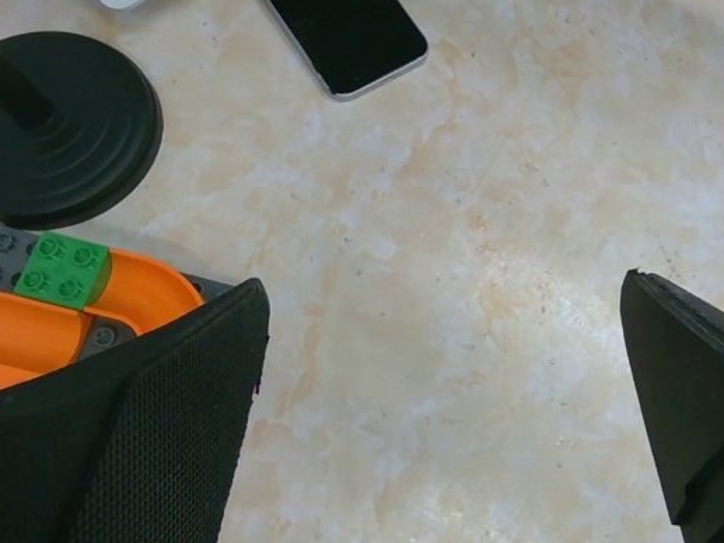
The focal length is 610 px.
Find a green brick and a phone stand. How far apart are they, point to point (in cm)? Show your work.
Green brick: pixel (65, 274), depth: about 27.8 cm
Phone stand: pixel (44, 112), depth: about 30.6 cm
Offset across the image: about 8.5 cm
Depth offset = 30.6 - 27.8 = 2.8 cm
Total distance = sqrt(offset across the image^2 + depth offset^2) = sqrt(8.5^2 + 2.8^2) = 8.9 cm
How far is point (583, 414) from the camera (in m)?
0.32
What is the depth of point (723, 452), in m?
0.10
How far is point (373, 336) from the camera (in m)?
0.32
